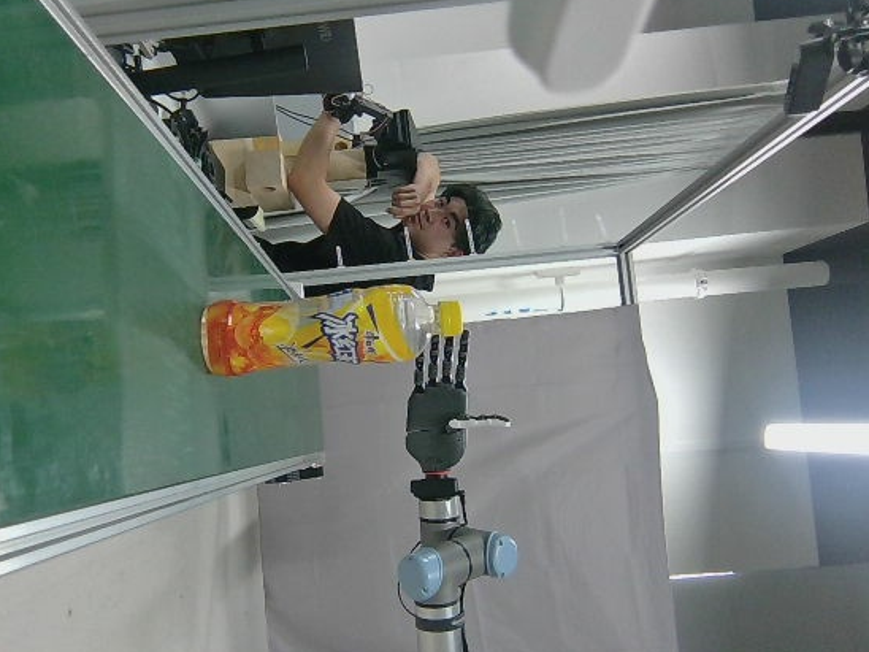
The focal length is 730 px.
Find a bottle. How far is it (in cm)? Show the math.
Position in the image: (384, 324)
Opposite edges: (329, 295), (334, 361)
Size in the image = √((334 - 329)² + (361 - 295)²) = 66 px
Physical size ≈ 5.8 cm
Distance from the camera = focal length · physical size / size in the image = 730 · 5.8 / 66 = 64.2 cm
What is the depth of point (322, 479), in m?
1.693
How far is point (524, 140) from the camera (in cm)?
278.4
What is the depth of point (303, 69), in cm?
117.4
